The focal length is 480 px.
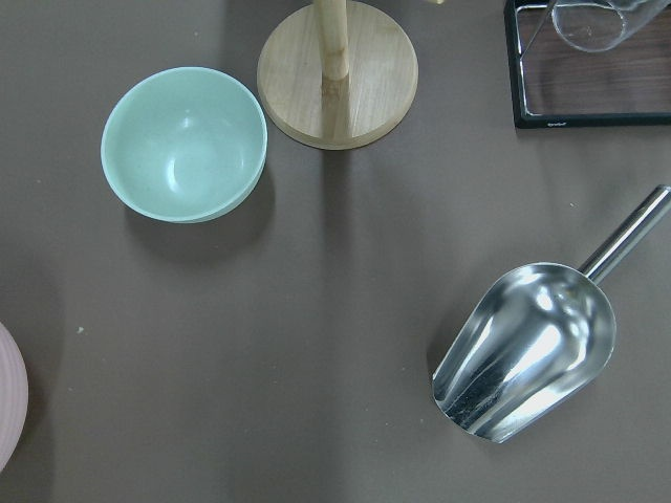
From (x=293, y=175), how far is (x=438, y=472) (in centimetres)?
27.5

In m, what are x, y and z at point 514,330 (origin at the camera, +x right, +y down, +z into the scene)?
(0.138, 0.063, 0.376)

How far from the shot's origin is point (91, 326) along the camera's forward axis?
415 millimetres

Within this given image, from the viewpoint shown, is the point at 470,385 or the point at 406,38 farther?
the point at 406,38

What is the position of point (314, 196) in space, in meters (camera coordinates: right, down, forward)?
(-0.020, -0.048, 0.432)

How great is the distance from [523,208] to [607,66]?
0.16 metres

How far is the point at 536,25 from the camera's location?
1.486 feet

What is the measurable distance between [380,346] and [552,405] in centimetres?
13.6

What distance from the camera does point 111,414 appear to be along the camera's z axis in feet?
1.30

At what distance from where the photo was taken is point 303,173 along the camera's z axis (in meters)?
0.44

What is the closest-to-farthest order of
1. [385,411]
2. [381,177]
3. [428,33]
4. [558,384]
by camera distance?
[558,384] < [385,411] < [381,177] < [428,33]

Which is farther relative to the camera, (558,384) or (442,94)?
(442,94)

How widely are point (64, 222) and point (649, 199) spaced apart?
489mm

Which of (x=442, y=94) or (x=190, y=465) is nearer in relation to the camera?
(x=190, y=465)

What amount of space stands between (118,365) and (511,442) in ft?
1.06

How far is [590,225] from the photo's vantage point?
0.42 metres

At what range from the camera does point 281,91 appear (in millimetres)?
446

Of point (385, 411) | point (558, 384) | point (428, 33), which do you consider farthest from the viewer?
point (428, 33)

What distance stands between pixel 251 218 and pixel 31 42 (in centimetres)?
29.5

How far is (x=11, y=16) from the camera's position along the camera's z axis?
489 millimetres

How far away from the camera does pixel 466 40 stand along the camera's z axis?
0.46m

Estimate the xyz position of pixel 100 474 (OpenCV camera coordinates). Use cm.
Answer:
(-18.9, 18.0, 38.7)

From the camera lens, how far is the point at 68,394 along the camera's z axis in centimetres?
40.2
